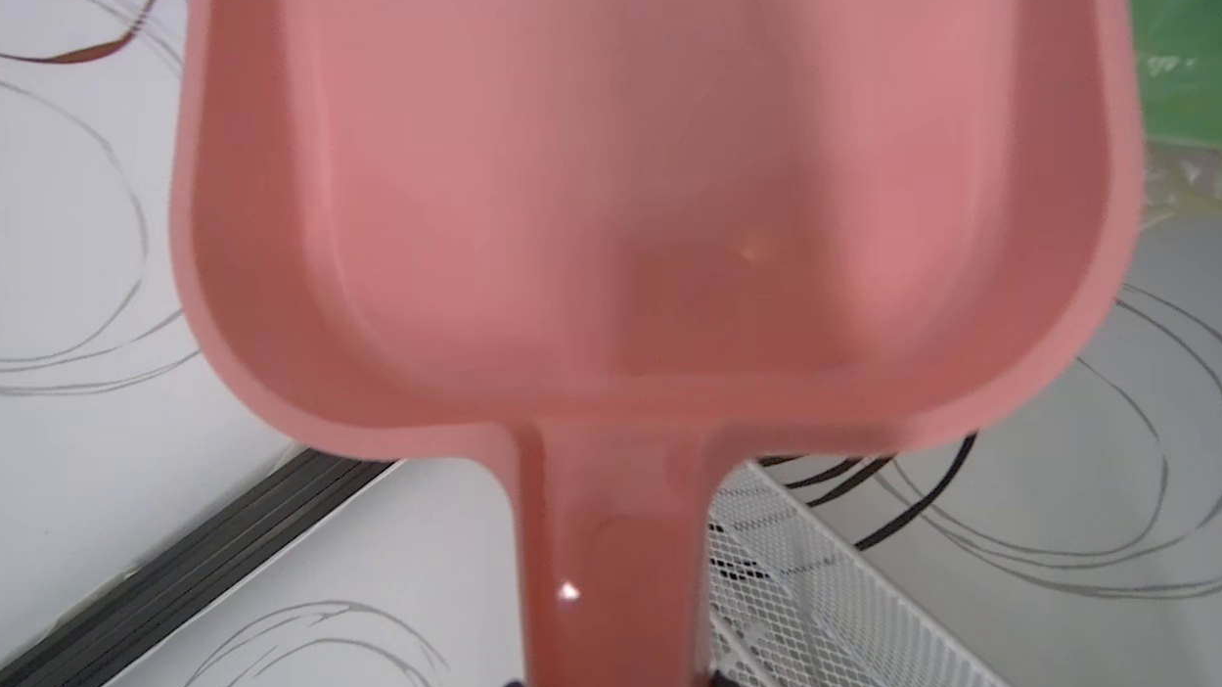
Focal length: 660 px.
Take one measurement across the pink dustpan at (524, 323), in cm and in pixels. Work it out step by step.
True size ≈ 12.1 cm
Opposite edges: (193, 323), (1096, 323)
Size in the image = 1096 - 193 = 903 px
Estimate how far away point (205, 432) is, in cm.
39.3
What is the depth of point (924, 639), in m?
0.201
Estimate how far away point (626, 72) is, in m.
0.121
